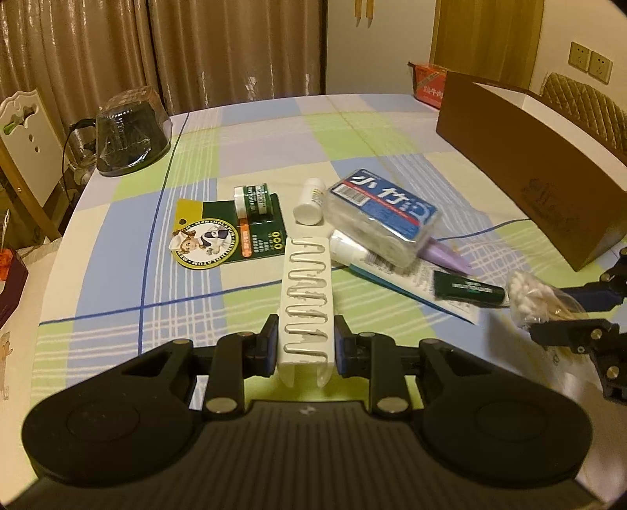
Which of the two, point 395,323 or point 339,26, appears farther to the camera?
point 339,26

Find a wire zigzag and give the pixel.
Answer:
(308, 302)

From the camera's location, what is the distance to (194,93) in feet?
3.873

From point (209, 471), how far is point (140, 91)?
508 mm

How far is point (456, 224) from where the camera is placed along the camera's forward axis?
0.278m

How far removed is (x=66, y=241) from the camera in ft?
0.844

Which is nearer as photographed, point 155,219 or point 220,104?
point 155,219

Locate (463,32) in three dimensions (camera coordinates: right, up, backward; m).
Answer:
(0.409, 0.572, -0.524)

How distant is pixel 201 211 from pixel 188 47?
1.227 meters

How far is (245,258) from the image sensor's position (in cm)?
24.6

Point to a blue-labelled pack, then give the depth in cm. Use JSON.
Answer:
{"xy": [382, 215], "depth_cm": 20.1}

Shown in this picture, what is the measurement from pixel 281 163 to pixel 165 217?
15.8 cm

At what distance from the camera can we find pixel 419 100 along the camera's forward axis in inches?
22.30

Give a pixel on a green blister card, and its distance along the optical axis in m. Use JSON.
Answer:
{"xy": [231, 235], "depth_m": 0.265}

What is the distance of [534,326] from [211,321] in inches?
8.54

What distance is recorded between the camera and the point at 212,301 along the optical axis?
21.5 cm

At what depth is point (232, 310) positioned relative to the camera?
21.0 cm

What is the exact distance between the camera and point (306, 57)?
3.875 ft

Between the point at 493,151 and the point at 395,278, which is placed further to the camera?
the point at 493,151

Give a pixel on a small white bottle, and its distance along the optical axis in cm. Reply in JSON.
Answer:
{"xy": [310, 202], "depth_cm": 26.1}

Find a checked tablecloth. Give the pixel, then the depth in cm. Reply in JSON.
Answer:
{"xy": [117, 274], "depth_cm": 22.9}

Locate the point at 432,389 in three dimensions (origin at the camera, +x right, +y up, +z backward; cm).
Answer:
(3.6, -4.0, -7.1)
